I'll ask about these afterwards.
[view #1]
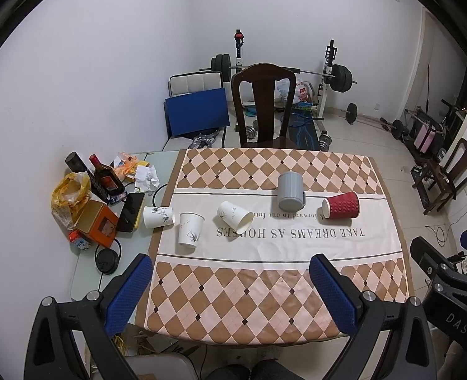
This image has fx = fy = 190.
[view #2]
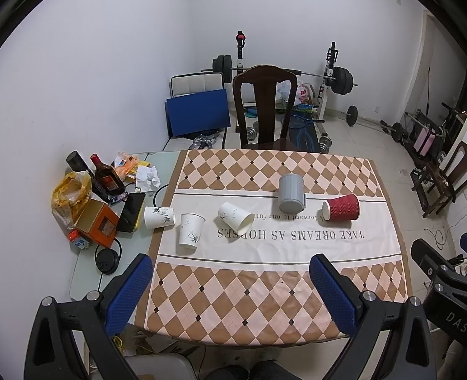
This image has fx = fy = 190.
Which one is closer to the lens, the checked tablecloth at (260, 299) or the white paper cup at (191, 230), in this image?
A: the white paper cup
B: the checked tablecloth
B: the checked tablecloth

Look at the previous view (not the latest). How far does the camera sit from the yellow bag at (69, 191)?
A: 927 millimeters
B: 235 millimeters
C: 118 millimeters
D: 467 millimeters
D: 467 millimeters

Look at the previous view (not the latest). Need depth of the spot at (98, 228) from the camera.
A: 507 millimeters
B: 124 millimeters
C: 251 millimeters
A: 507 millimeters

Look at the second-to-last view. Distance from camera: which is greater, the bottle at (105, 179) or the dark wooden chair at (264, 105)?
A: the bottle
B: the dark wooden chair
B: the dark wooden chair

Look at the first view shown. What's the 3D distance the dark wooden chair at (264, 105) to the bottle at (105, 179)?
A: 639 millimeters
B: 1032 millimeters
B: 1032 millimeters

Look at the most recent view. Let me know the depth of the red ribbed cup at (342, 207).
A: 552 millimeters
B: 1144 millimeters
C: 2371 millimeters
A: 552 millimeters

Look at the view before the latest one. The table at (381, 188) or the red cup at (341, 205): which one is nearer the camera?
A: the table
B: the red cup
B: the red cup

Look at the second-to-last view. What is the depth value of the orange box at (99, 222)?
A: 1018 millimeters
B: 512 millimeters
B: 512 millimeters

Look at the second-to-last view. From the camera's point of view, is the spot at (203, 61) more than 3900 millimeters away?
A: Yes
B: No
B: No

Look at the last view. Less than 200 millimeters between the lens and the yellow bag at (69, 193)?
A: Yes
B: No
B: No

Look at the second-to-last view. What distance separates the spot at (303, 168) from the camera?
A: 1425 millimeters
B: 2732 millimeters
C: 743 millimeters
C: 743 millimeters

